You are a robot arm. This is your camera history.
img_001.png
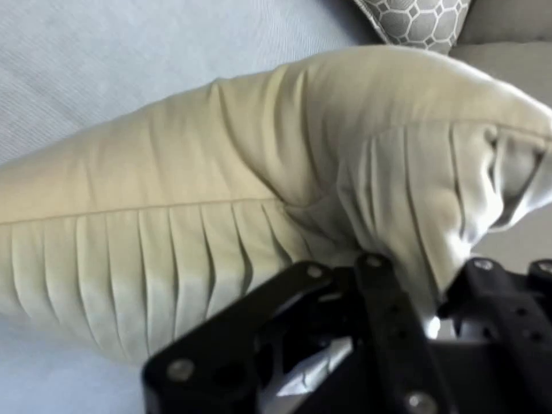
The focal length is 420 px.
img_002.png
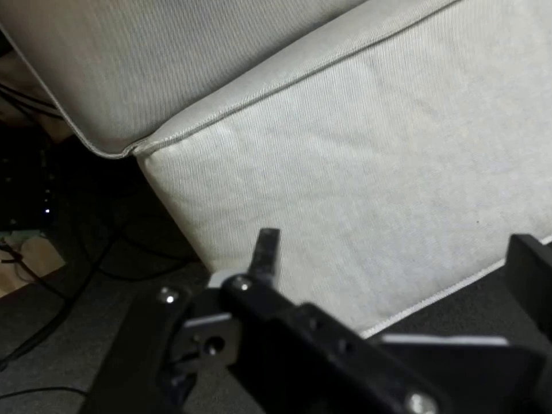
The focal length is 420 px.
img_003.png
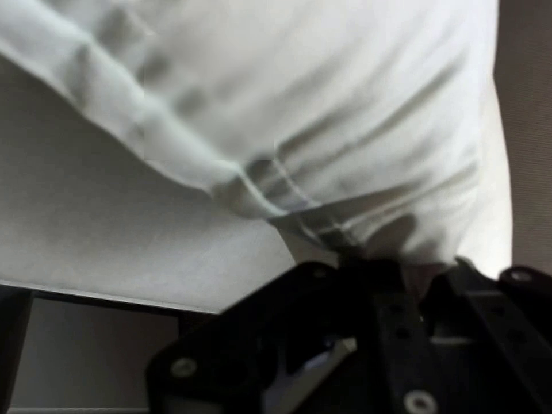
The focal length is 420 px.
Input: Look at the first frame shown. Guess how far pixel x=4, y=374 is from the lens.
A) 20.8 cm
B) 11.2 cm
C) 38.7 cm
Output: C
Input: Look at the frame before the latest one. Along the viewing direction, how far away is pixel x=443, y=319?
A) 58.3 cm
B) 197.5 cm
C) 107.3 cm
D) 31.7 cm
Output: C
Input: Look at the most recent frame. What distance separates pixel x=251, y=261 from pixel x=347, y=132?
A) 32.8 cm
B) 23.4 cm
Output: A
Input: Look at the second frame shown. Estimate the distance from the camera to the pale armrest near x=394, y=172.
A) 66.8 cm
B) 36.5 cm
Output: B
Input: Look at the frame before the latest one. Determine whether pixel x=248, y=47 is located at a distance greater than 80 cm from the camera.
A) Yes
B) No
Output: B
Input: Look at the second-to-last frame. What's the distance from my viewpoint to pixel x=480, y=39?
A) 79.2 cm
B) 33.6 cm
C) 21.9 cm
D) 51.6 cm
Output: B
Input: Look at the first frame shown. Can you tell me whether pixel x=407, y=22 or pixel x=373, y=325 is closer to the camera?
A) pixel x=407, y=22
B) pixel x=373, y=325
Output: B
